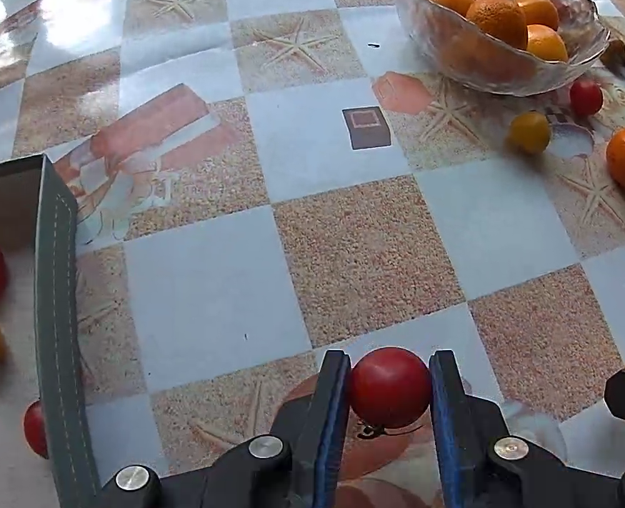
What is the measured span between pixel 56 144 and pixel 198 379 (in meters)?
0.141

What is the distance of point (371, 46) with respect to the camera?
0.230 metres

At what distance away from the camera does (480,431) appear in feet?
0.255

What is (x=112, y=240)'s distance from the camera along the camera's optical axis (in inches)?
7.01

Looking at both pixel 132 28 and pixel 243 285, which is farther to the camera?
pixel 132 28

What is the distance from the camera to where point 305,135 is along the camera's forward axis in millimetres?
202

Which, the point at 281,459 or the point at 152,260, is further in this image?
the point at 152,260

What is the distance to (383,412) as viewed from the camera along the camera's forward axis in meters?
0.103

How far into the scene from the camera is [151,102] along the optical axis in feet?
0.680

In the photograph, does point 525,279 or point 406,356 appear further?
point 525,279

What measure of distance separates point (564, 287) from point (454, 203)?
0.214ft

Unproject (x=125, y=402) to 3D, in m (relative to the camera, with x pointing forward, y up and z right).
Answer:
(0.153, -0.056, -0.074)

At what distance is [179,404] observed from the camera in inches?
6.06

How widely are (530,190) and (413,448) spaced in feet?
0.444

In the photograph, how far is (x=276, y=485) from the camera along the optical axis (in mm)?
72

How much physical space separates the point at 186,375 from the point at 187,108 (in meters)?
0.127

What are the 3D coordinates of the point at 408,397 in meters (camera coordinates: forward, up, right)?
(0.102, -0.035, 0.023)
